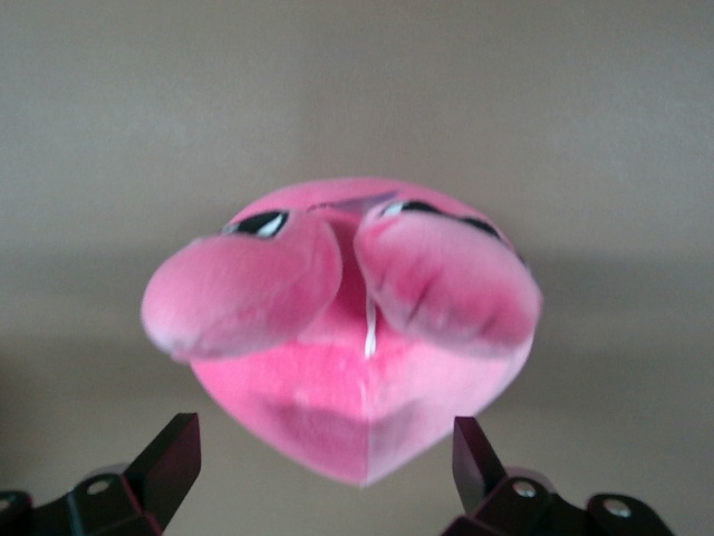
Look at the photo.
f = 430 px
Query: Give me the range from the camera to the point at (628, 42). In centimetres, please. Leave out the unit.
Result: 26
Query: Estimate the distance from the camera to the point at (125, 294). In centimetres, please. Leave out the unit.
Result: 31
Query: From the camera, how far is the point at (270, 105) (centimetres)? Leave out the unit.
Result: 28
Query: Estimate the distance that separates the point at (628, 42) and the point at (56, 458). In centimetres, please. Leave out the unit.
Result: 50
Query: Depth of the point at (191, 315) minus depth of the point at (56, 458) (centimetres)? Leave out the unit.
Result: -23
